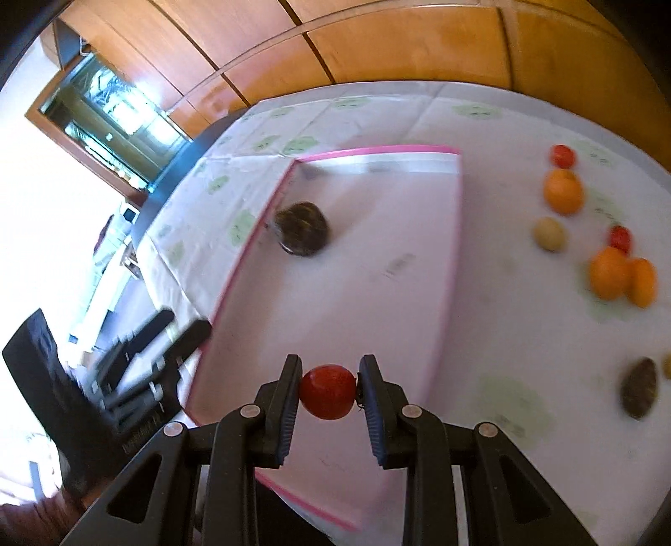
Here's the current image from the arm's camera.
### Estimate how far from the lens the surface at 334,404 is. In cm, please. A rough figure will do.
It's roughly 10 cm from the lens.

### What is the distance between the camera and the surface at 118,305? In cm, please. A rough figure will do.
Its depth is about 224 cm.

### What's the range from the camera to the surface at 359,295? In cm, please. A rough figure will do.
Roughly 19 cm.

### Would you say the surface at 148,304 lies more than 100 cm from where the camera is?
yes

